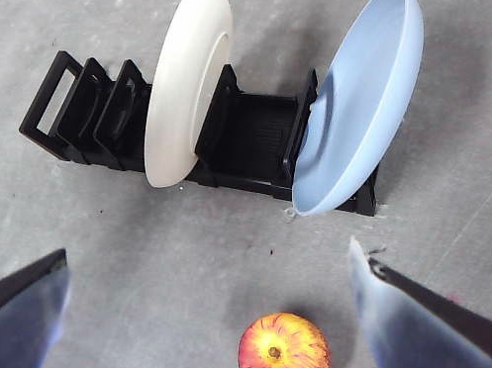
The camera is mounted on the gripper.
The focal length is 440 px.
Query: To bring the apple within the gripper's grasp, should the gripper travel toward the camera image's left side?
Result: no
Query: Would pushing the apple toward the gripper mean moving it rightward in the camera's view?
Result: no
